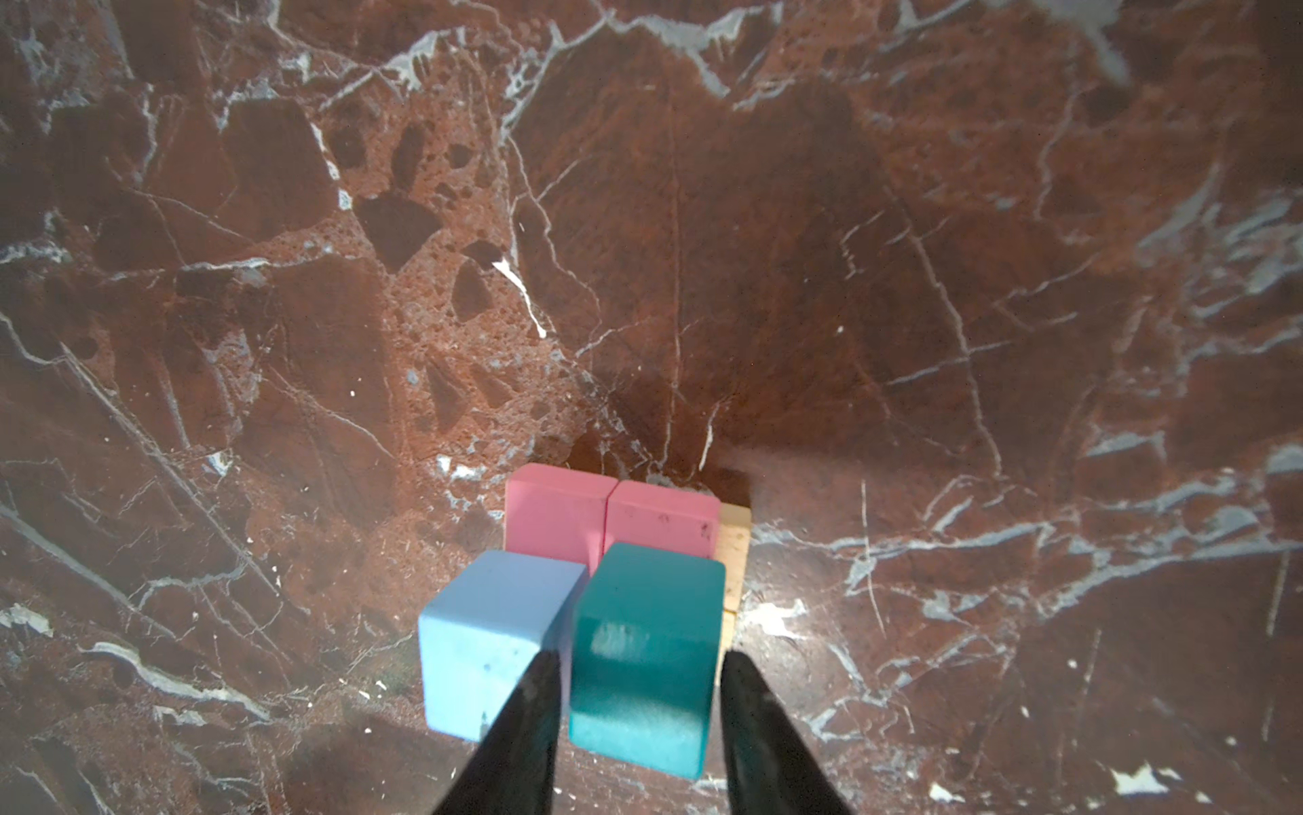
Looking at the teal cube at [649, 612], how wide is it? 0.028 m
the depth at the longer light blue block at [499, 615]? 0.101 m
Estimate depth: the teal cube at [649, 612]. 0.094 m
